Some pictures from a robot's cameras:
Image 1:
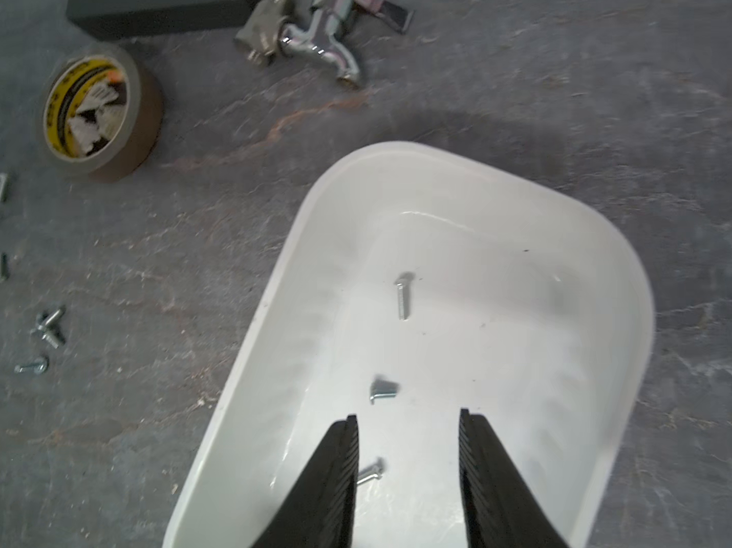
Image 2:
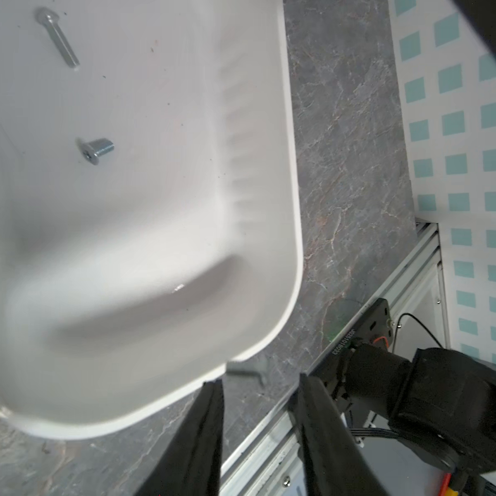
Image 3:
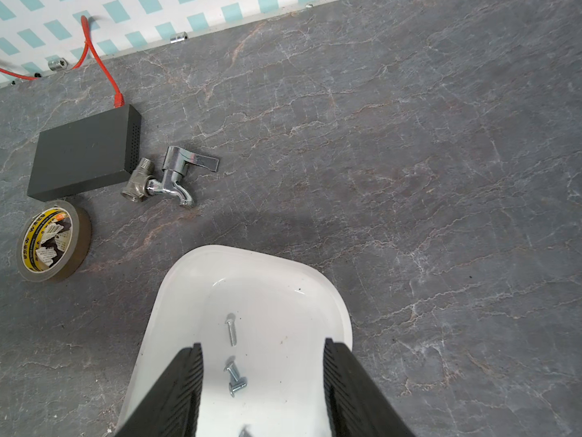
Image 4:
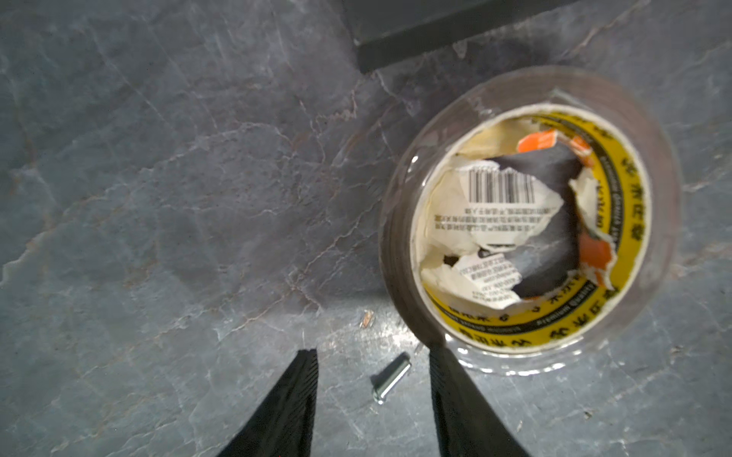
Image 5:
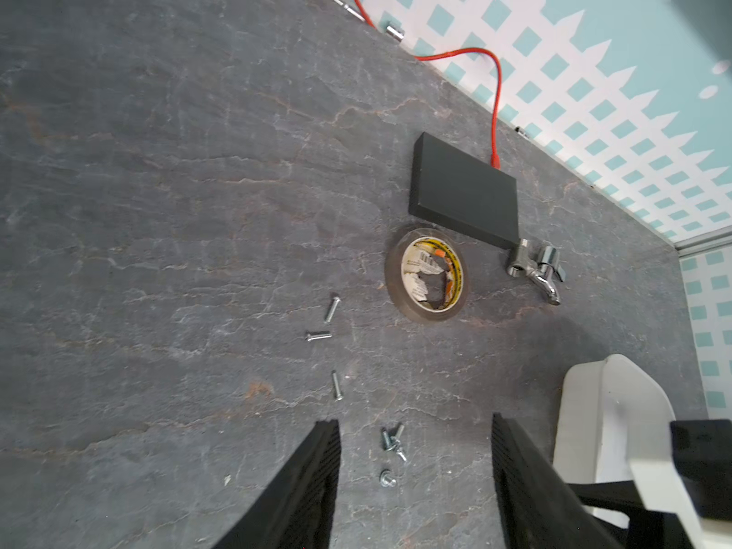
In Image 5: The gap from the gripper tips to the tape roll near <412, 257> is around 26 cm.
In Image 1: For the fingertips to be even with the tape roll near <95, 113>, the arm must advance 23 cm.
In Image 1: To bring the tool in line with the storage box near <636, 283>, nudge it right.
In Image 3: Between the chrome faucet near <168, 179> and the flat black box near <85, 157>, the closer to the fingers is the chrome faucet.
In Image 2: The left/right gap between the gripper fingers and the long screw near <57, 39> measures 10 cm to the left.
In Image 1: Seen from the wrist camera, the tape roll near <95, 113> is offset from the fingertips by 26 cm to the left.
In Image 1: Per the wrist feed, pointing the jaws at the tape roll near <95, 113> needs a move up.
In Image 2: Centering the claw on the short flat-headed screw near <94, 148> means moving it 9 cm to the left and 6 cm up.
